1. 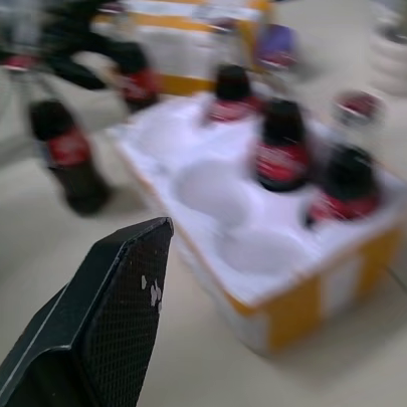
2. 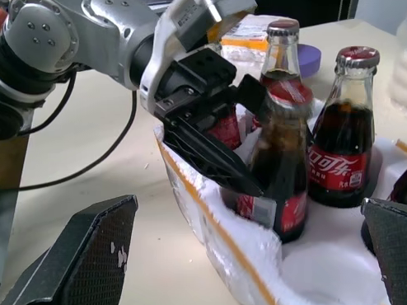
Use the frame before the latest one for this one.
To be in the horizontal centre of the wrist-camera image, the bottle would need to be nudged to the right.
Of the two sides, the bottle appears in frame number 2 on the right.
